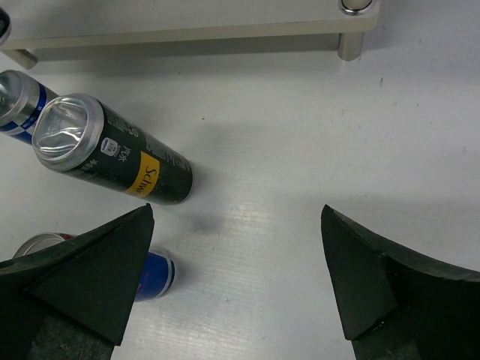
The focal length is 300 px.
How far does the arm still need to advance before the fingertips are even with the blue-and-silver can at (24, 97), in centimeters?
11.4 cm.
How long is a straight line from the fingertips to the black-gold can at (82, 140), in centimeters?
Estimated at 11.0 cm.
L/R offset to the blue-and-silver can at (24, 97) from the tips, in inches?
About 6.7 in left.
